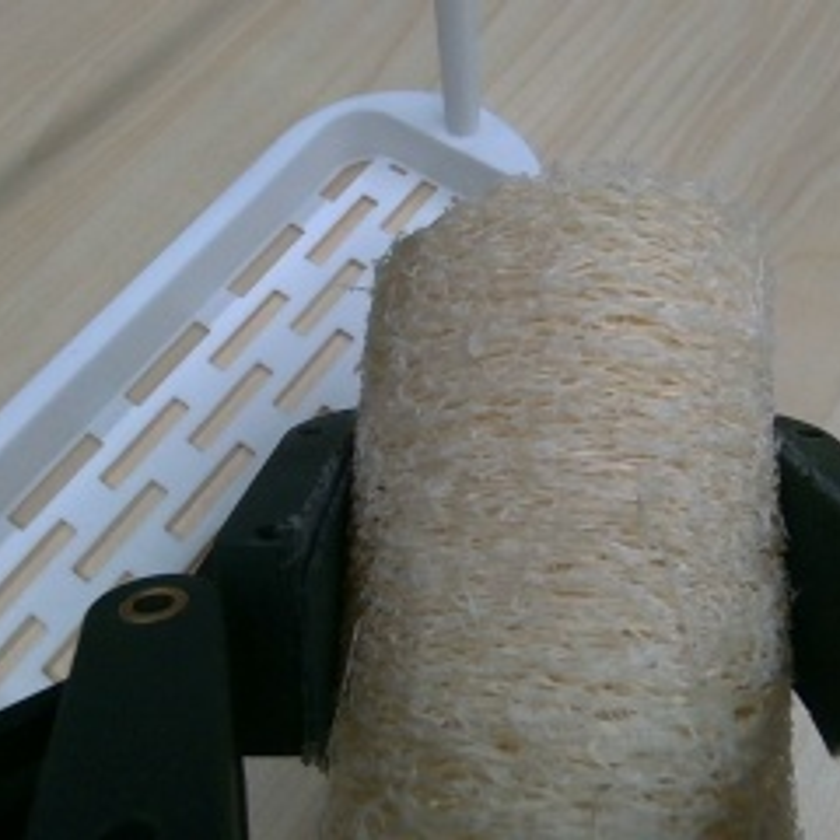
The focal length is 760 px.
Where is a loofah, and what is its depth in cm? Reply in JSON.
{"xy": [561, 708], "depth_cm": 5.5}
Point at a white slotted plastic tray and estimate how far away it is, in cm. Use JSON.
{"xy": [82, 498], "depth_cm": 14.9}
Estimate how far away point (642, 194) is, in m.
0.067
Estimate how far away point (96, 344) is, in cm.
14.8
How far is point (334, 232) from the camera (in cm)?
17.4
